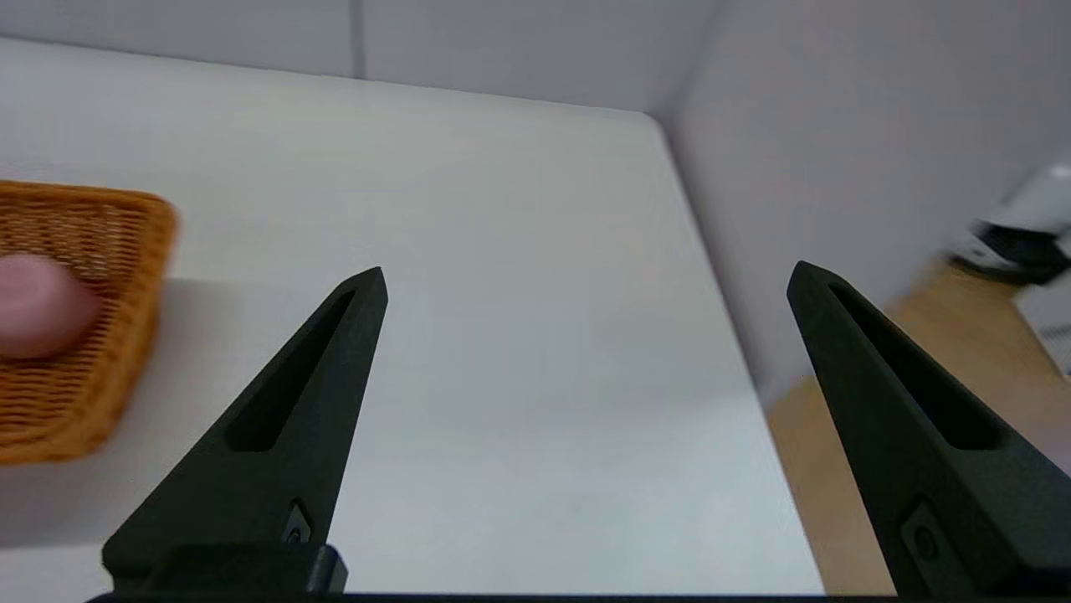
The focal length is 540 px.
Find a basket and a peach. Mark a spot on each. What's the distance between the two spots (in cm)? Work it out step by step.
Basket: at (125, 324), depth ≈ 31.2 cm
Peach: at (38, 305), depth ≈ 33.6 cm
Offset in the image plane ≈ 7.4 cm
Depth offset = 33.6 − 31.2 = 2.4 cm
Straight-line distance = √(offset in the image plane² + depth offset²) = √(7.4² + 2.4²) = 7.8 cm
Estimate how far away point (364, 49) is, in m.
0.60
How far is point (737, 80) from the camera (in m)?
0.56
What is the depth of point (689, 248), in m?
0.57
